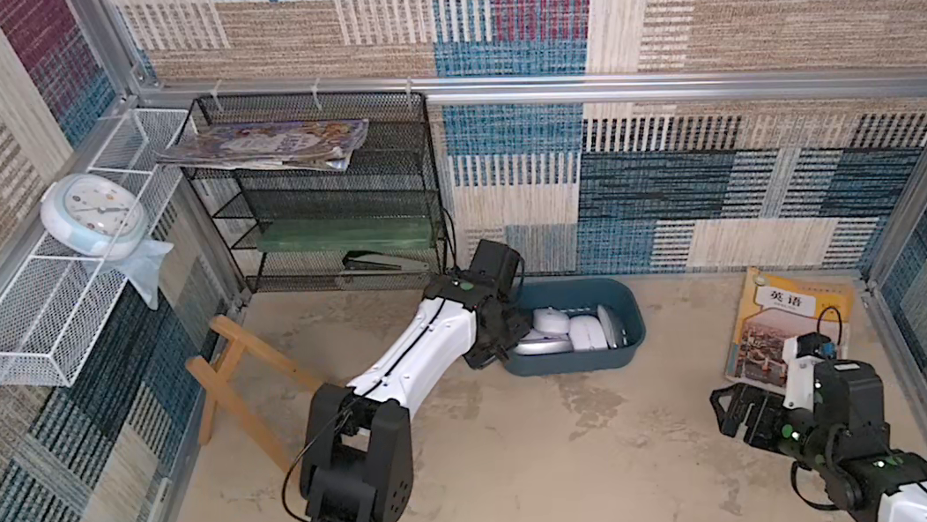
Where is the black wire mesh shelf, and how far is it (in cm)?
(375, 223), 113.8 cm
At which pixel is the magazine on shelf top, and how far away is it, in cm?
(266, 139), 91.8 cm
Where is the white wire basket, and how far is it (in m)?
(104, 212), 0.767 m
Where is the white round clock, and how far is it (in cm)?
(96, 213), 76.2 cm
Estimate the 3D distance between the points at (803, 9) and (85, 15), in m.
0.926
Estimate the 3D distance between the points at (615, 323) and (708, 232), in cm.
25.5
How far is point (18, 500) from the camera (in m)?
0.742
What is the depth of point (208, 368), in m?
0.812
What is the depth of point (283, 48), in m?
0.913
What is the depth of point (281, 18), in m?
0.878
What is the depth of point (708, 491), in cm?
96.4
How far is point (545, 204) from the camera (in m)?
1.149
